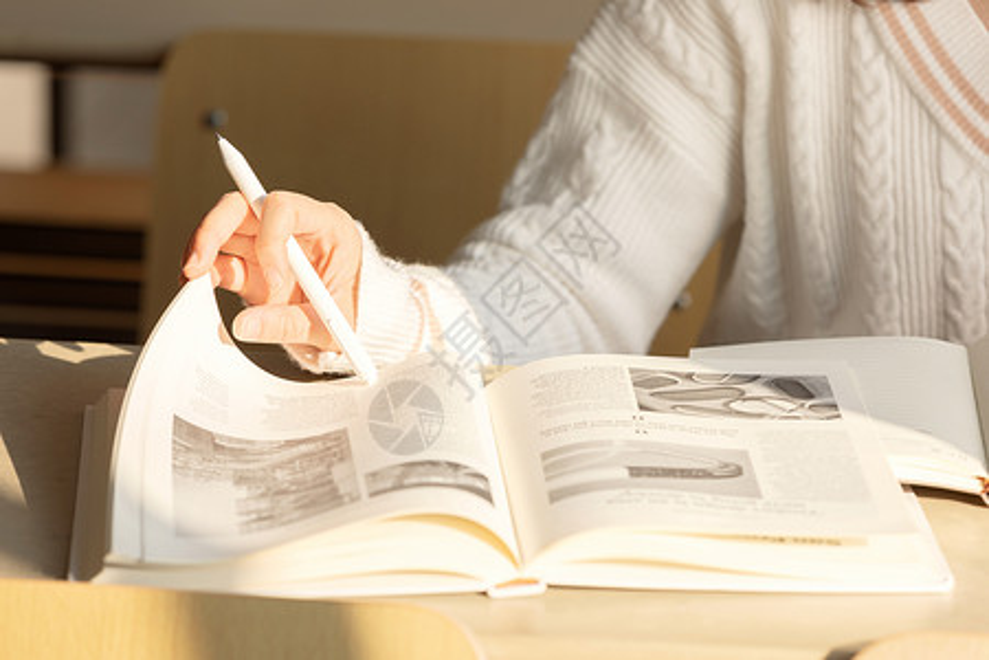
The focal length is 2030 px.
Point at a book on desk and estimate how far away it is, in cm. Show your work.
Pixel: (493, 478)
Edge pixels: (84, 465), (908, 491)
Apparent span = sqrt((908 - 84)^2 + (491 - 465)^2) = 824 px
Physical span ≈ 39.8 cm
Depth = focal length * physical span / apparent span = 2030 * 39.8 / 824 = 98.1 cm
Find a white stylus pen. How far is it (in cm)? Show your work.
Pixel: (302, 269)
Edge pixels: (218, 135), (374, 381)
Apparent span = sqrt((374 - 218)^2 + (381 - 135)^2) = 291 px
Physical span ≈ 15.9 cm
Depth = focal length * physical span / apparent span = 2030 * 15.9 / 291 = 110.9 cm
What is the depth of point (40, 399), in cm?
111.5
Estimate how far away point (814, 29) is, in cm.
146.3
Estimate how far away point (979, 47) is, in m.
1.419
